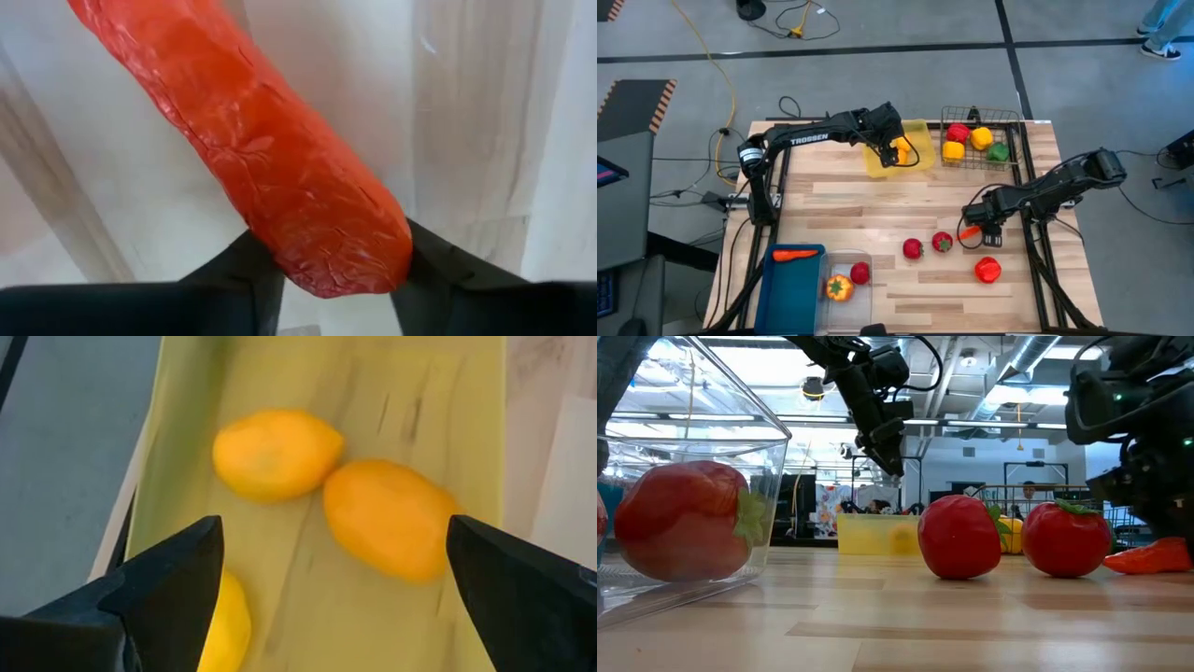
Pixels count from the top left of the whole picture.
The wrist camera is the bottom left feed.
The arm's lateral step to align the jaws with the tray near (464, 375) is 94 millimeters to the right.
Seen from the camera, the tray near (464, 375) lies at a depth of 256 millimeters.
